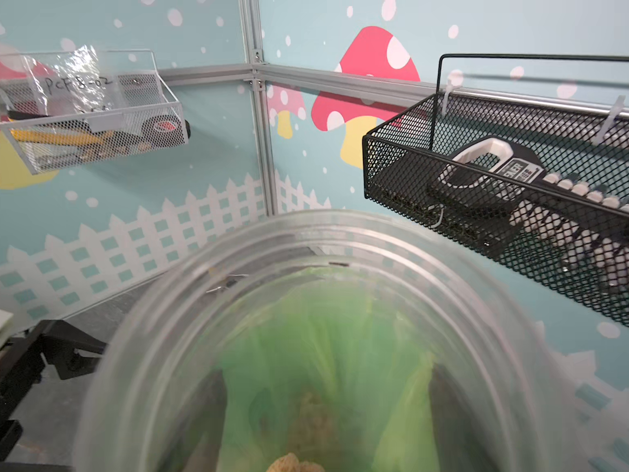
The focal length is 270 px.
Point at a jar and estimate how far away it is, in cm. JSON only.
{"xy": [426, 410], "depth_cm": 6.9}
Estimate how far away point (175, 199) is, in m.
0.74
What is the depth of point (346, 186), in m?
0.66
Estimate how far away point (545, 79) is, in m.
0.33
